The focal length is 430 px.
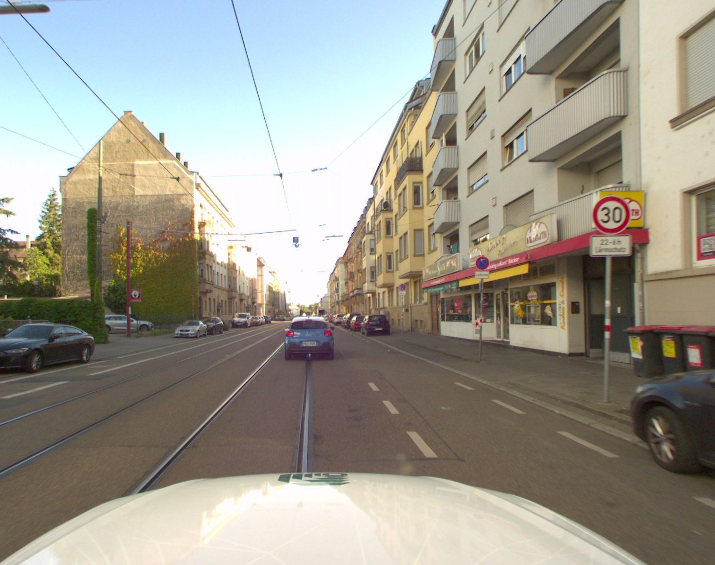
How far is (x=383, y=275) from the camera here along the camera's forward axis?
1564 inches

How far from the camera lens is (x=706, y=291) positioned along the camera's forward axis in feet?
29.6

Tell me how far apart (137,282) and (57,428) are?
4254cm

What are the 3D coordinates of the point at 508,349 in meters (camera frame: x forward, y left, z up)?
(17.13, -5.70, -2.58)

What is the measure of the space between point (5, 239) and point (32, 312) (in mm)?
40992

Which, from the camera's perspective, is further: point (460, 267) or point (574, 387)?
point (460, 267)

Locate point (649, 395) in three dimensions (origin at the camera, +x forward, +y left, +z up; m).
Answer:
(4.62, -2.90, -1.14)

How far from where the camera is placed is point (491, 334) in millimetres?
20269

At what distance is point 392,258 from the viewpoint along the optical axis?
40.1 m

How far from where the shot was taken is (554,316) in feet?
47.1

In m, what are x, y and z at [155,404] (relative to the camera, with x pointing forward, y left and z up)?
(7.19, 3.68, -2.17)

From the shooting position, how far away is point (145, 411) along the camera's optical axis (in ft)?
21.8

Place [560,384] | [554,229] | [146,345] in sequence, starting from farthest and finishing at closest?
[146,345]
[554,229]
[560,384]

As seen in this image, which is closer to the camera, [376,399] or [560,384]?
[376,399]

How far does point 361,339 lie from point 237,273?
156 feet

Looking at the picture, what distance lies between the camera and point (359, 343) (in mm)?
23325

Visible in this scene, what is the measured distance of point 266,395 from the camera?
8.10 meters

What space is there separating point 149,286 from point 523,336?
1551 inches

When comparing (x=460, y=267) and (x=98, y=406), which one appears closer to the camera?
(x=98, y=406)

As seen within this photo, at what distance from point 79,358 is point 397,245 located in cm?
2818

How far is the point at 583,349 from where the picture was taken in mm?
13377

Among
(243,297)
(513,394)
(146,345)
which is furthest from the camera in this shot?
(243,297)

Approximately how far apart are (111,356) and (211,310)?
33837mm
